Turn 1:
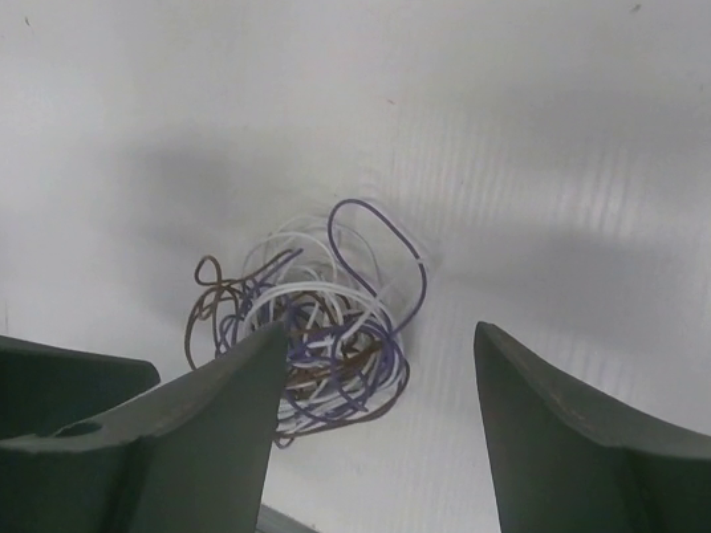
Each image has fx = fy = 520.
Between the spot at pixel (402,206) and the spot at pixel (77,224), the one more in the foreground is the spot at pixel (402,206).
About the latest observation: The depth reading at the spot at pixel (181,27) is 28.9 cm.
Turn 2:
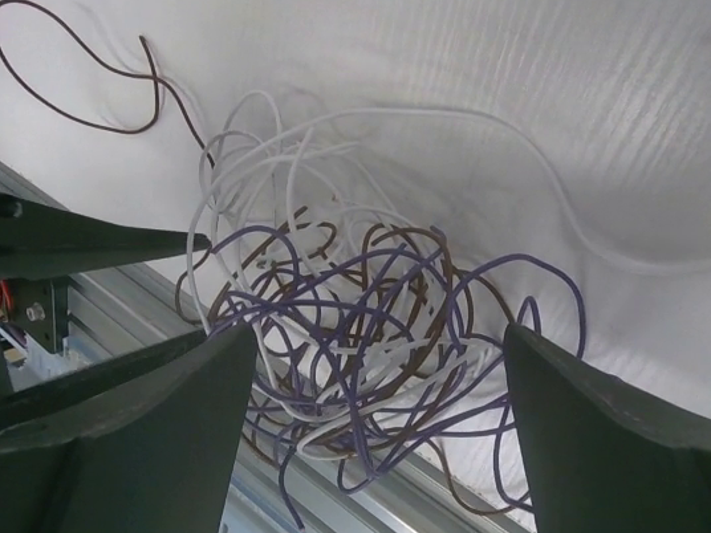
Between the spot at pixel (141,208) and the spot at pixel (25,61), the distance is 11.9 cm.
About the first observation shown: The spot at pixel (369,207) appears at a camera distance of 23.6 cm.
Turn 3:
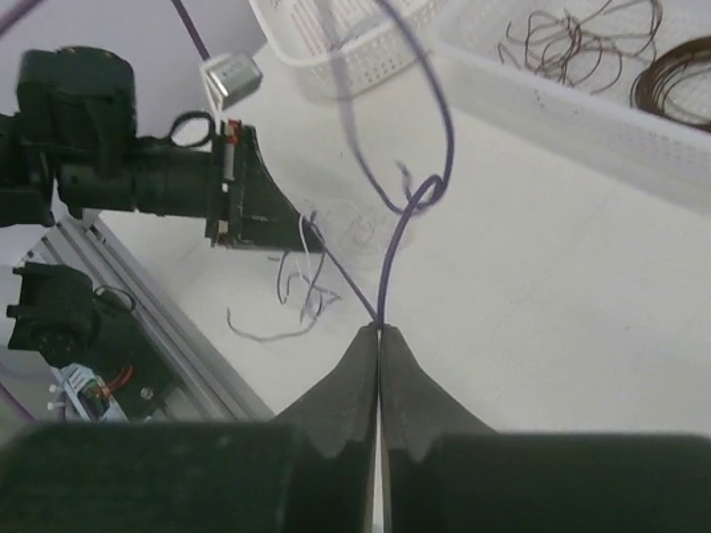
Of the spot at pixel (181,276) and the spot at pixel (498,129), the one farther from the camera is the spot at pixel (181,276).
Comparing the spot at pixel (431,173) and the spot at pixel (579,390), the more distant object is the spot at pixel (431,173).
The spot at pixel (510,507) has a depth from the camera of 3.0 cm.
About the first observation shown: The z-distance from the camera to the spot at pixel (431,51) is 21.6 cm.
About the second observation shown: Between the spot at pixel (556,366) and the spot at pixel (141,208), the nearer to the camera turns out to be the spot at pixel (556,366).
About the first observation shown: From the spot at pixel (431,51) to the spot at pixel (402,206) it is 6.6 cm.
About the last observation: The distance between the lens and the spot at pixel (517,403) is 42.4 cm.
